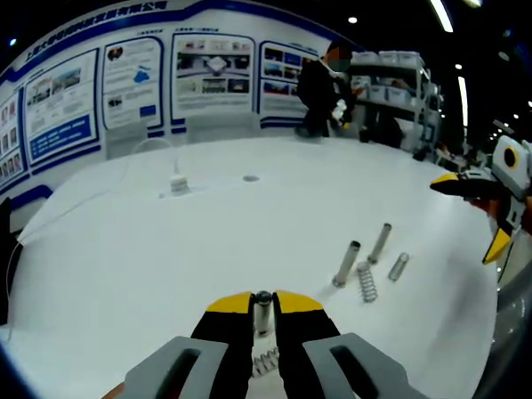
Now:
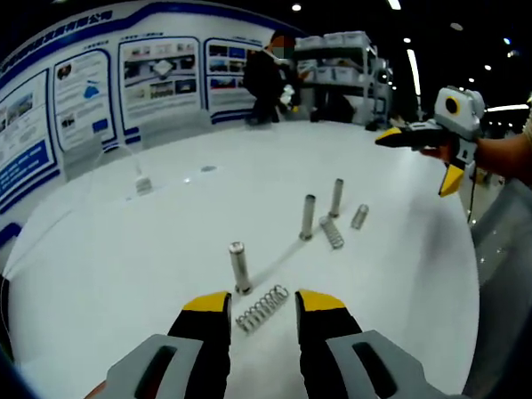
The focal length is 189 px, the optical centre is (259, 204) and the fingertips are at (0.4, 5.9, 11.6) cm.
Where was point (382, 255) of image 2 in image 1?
[410, 316]
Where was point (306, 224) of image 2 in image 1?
[343, 271]
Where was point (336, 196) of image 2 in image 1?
[380, 242]
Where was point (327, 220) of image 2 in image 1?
[365, 266]
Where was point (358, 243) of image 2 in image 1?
[391, 299]
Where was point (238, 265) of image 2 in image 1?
[262, 313]
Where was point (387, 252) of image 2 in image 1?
[416, 313]
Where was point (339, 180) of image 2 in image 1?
[387, 225]
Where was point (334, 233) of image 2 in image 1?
[368, 284]
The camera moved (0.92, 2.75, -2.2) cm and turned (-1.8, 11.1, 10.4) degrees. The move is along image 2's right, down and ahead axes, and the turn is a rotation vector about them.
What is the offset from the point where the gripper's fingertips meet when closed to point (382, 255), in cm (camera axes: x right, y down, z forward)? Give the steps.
In image 1: (410, 316)
Lens distortion: too large to triangulate
Depth by eye ≈ 18.9 cm
Right of the camera ≈ 14.9 cm
Down from the camera ≈ 6.2 cm
Offset = (right, down, depth) - fingertips = (14.9, 6.2, 18.9) - (0.4, 5.9, 11.6) = (14.5, 0.3, 7.3) cm
Between the fingers? no
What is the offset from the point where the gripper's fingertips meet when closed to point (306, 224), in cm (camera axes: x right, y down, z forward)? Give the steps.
In image 1: (343, 271)
Lens distortion: too large to triangulate
Depth by eye ≈ 21.6 cm
Right of the camera ≈ 5.5 cm
Down from the camera ≈ 2.4 cm
Offset = (right, down, depth) - fingertips = (5.5, 2.4, 21.6) - (0.4, 5.9, 11.6) = (5.1, -3.5, 10.0) cm
Between the fingers? no
